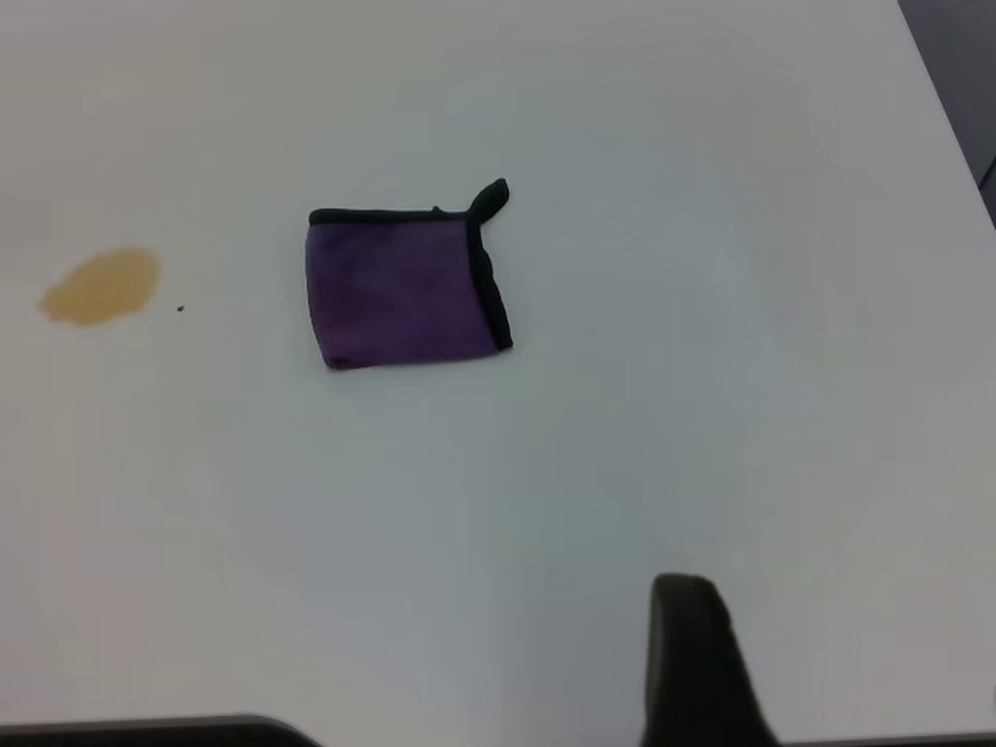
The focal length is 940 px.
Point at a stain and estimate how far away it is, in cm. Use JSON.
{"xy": [101, 288], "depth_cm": 59.2}
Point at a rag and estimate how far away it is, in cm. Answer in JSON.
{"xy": [405, 291], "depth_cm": 58.0}
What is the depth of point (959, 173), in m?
0.639
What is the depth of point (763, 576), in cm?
49.1
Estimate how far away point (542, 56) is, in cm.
70.4
